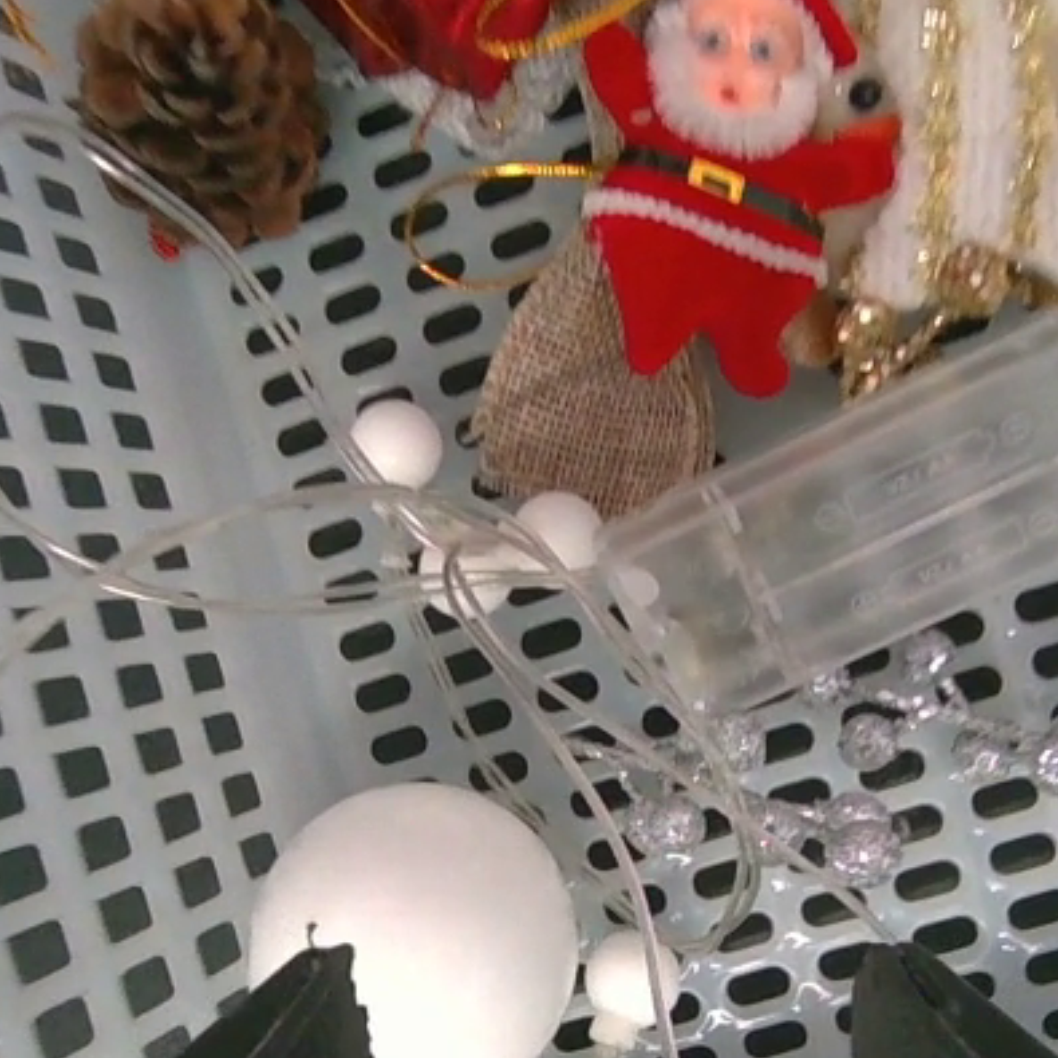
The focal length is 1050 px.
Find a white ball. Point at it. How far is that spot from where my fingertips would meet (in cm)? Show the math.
Where the fingertips would meet: pixel (611, 1000), depth ≈ 9.6 cm
White ball: pixel (419, 944), depth ≈ 13.8 cm
Ahead = object depth - fingertip depth = 13.8 - 9.6 = 4.2 cm
Right of the fingertips ≈ -2.4 cm
Down from the fingertips ≈ 0.7 cm
Total distance = √(ahead² + right² + down²) = √(4.2² + (-2.4)² + 0.7²) = 4.9 cm
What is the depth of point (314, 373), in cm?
18.5
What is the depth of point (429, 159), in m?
0.180
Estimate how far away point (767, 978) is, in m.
0.179
